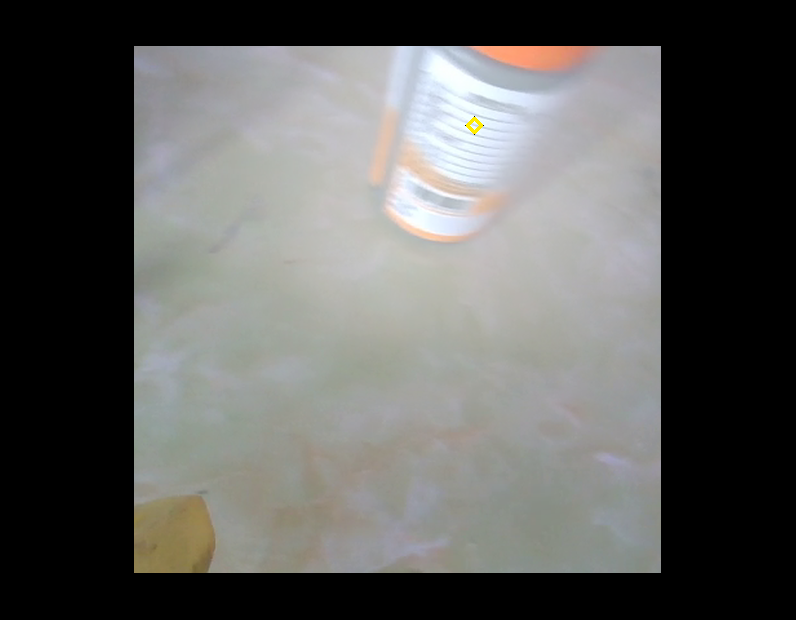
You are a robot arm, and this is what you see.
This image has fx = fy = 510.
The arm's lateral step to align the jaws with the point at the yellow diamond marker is 0.5 cm right.
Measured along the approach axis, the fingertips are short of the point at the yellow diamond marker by 8.1 cm.
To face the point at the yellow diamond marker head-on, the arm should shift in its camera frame up.
